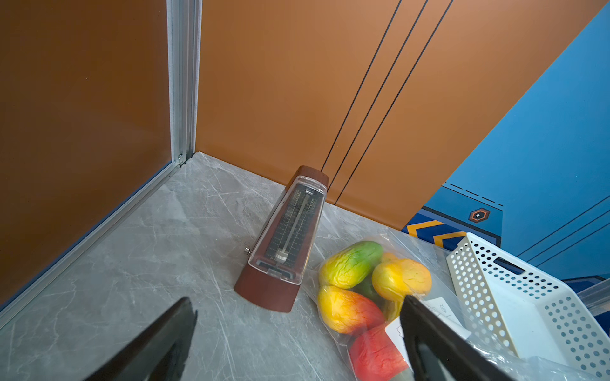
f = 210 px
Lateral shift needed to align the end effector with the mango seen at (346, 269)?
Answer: right: 8 cm
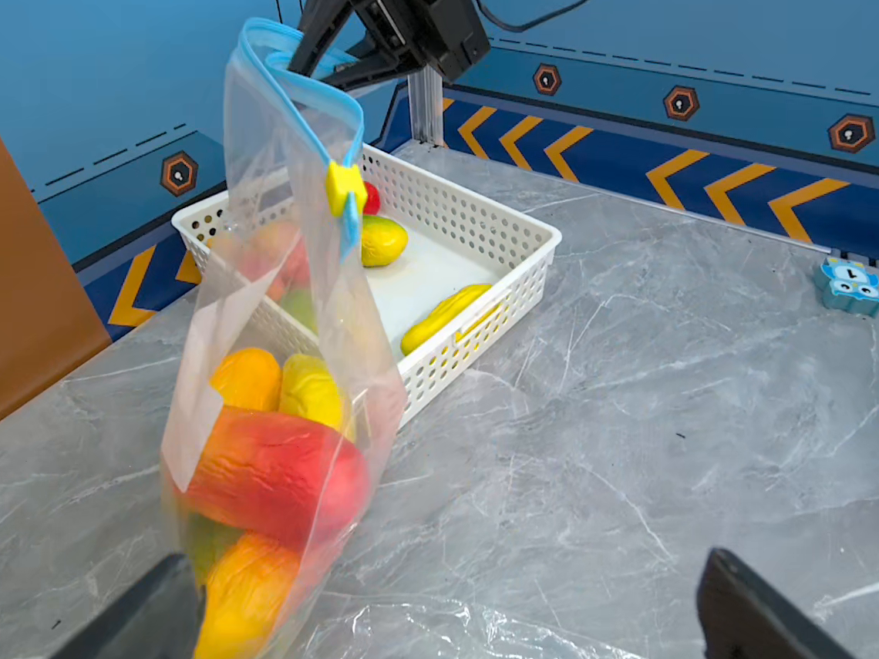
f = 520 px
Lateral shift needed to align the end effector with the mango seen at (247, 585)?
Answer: left: 10 cm
